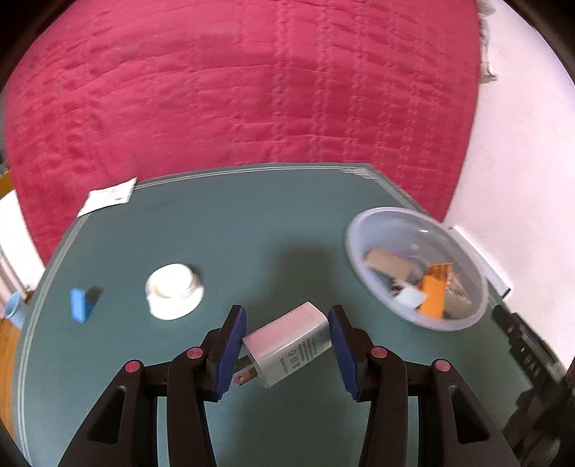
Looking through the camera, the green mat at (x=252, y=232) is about 31.0 cm away.
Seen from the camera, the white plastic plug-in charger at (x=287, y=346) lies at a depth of 9.7 cm.
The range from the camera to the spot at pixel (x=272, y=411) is 14.4 cm.
